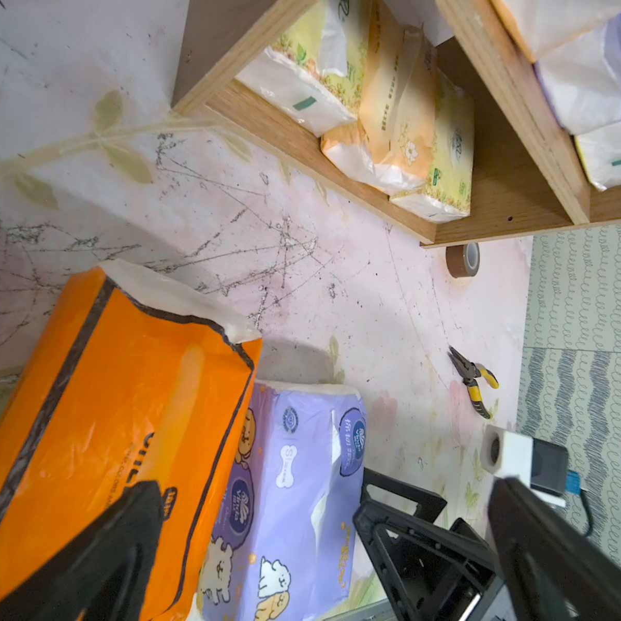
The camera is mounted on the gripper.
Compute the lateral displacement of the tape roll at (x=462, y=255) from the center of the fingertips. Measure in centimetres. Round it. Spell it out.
Nineteen centimetres to the right.
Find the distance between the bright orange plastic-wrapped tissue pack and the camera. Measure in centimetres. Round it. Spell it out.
Fourteen centimetres.
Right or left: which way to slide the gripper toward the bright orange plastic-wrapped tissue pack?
Left.
